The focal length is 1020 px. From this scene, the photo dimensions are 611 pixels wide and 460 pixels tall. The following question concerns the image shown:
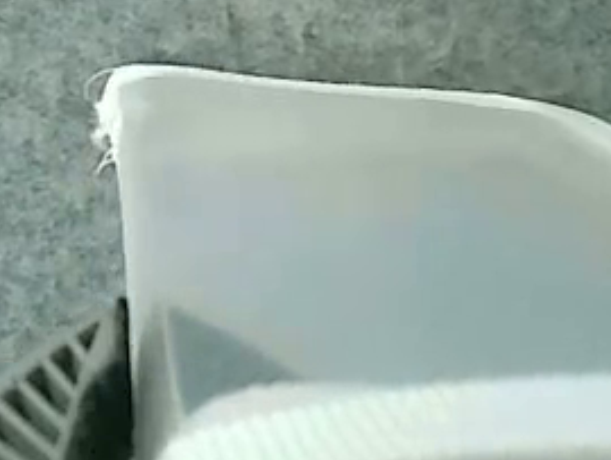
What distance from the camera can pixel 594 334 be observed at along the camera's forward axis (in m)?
0.265

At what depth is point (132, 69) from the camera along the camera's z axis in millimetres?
272

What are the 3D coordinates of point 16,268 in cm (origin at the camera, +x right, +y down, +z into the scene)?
(-7.6, 1.0, 26.6)

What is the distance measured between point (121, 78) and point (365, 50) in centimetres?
6.6

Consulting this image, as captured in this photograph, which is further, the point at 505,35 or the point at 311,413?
the point at 505,35

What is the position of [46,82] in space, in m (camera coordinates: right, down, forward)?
(-0.070, -0.040, 0.271)

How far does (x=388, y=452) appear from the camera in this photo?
9.3cm

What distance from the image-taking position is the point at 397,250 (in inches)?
10.41

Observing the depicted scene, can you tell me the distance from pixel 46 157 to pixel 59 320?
0.044 m

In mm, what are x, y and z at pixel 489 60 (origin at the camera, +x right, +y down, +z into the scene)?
(49, -46, 278)

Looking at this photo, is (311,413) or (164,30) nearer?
(311,413)

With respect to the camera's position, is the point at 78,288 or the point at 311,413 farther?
the point at 78,288

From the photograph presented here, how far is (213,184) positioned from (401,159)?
0.163 ft

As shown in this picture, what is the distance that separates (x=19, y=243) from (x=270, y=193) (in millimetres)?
68

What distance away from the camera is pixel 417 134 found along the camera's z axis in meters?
0.272

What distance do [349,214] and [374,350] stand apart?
1.40 inches

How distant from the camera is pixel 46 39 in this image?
27.3 cm

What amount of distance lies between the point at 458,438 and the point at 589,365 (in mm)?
177

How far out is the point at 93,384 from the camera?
0.113 m

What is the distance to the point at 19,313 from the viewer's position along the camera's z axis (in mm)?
264

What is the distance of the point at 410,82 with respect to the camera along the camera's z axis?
277mm
